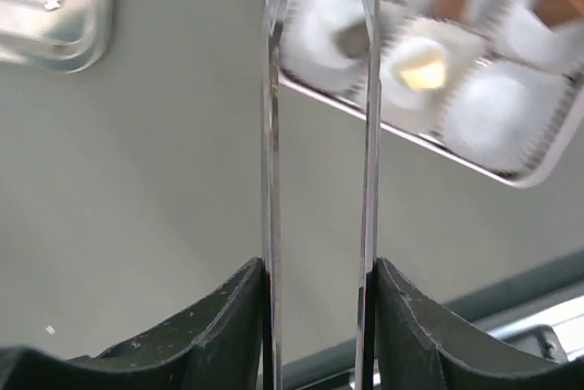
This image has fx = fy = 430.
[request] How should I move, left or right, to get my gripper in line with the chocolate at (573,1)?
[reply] Confirmed: right.
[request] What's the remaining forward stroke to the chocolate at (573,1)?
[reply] I'd say 16.7 centimetres.
